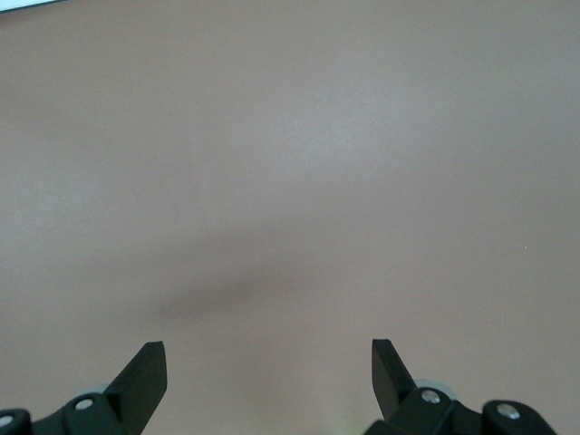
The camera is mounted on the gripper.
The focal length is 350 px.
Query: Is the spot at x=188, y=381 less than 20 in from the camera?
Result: no
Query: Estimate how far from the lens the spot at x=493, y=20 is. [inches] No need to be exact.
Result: roughly 23 in
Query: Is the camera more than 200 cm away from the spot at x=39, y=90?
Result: no
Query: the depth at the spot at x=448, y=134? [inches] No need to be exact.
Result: roughly 24 in
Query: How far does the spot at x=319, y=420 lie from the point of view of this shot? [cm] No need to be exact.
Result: roughly 69 cm
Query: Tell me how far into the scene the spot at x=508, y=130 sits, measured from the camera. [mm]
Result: roughly 617 mm
